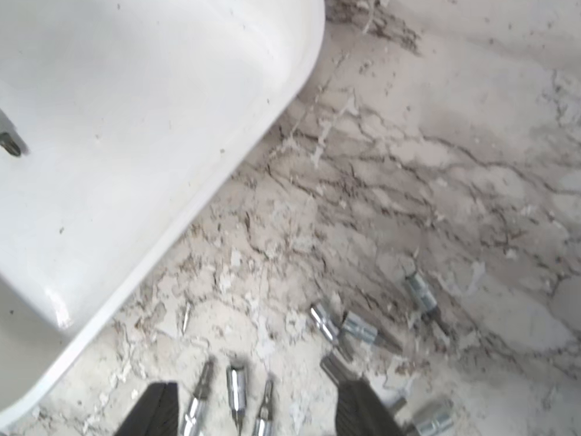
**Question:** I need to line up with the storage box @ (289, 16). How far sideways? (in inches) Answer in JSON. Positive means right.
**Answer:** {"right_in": 0.8}

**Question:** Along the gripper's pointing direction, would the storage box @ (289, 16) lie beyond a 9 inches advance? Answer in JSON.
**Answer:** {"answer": false}

